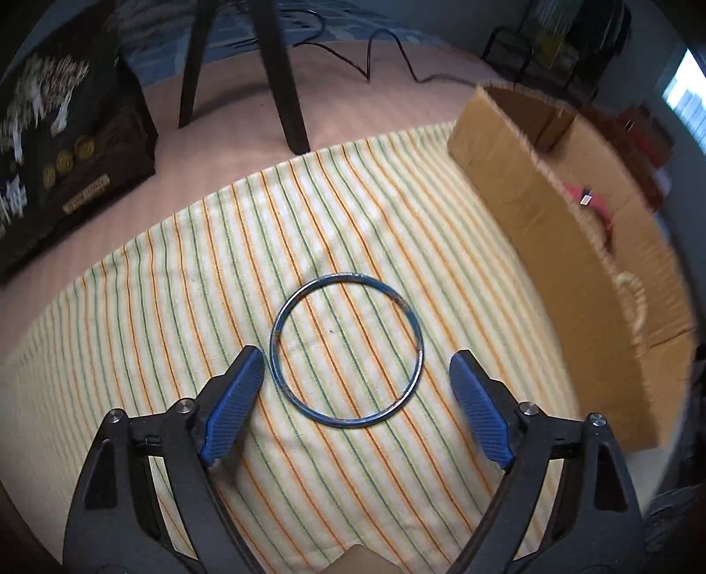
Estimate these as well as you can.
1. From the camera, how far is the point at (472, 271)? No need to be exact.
14cm
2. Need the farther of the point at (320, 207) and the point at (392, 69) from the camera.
The point at (392, 69)
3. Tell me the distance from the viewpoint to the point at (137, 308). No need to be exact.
11cm
